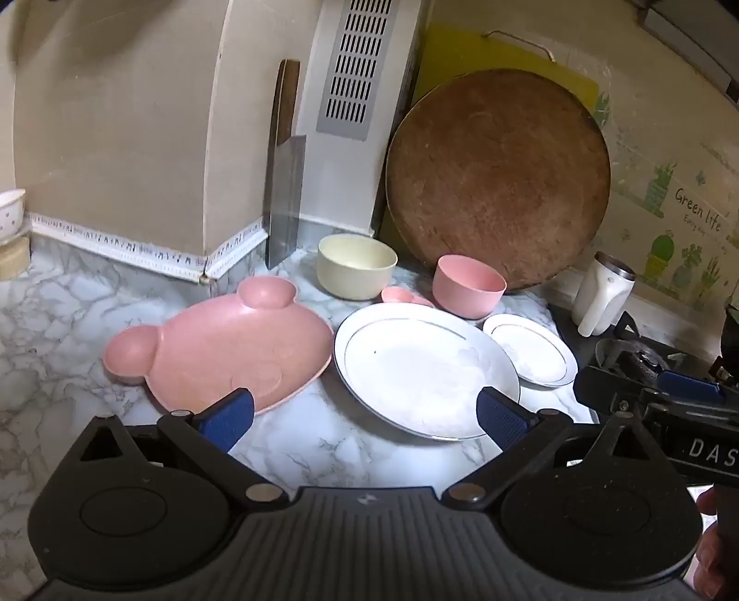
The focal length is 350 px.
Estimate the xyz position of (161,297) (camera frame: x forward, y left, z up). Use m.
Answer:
(0.373, 0.249, 0.014)

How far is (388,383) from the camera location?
349 millimetres

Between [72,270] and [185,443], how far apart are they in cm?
51.5

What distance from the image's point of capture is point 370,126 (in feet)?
1.55

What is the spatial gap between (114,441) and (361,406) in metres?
0.27

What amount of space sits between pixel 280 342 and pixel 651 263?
2.674ft

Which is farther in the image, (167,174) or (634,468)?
(167,174)

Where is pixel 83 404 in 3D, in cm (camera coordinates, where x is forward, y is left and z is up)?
(23.6, 26.5, -9.0)

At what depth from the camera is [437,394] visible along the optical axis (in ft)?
1.14

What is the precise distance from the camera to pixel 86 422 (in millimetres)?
223

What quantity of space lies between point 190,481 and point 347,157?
0.52 meters

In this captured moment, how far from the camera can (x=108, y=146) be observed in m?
0.30

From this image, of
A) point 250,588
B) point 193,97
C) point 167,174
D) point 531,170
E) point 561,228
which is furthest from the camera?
point 561,228

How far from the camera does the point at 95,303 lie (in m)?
0.35

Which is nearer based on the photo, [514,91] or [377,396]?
[377,396]

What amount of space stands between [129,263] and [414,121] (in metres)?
0.43

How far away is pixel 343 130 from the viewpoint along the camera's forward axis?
0.48 meters

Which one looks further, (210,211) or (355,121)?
(355,121)

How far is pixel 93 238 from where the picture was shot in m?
0.36

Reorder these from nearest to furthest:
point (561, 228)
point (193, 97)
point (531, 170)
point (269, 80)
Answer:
1. point (193, 97)
2. point (269, 80)
3. point (531, 170)
4. point (561, 228)

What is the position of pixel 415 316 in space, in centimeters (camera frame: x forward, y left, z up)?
(43.0, -6.3, -1.0)

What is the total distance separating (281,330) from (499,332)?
0.30 m

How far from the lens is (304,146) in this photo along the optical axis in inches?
18.88
